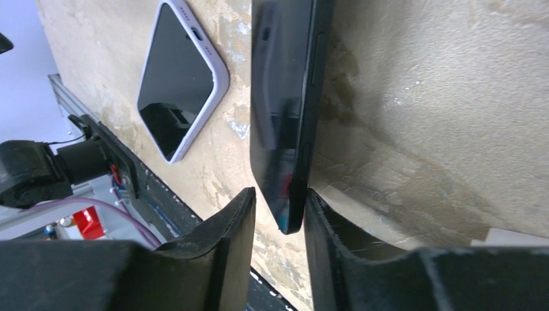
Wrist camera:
> distance from camera to the point at (454, 37)?
A) 3 inches
B) 8 inches
C) 4 inches
D) 5 inches
C) 4 inches
> distance from camera to the point at (348, 83)?
A) 11 inches
B) 5 inches
C) 2 inches
B) 5 inches
> Please determine how far apart the point at (303, 203) and the point at (43, 195) are.
A) 8 inches
B) 17 inches
C) 11 inches
B) 17 inches
> Quick sanity check: the point at (518, 229) more than 6 inches out from the camera?
A) Yes
B) No
B) No
> depth from camera for the point at (43, 195)
A) 28 inches
B) 98 inches
C) 52 inches
D) 15 inches
D) 15 inches
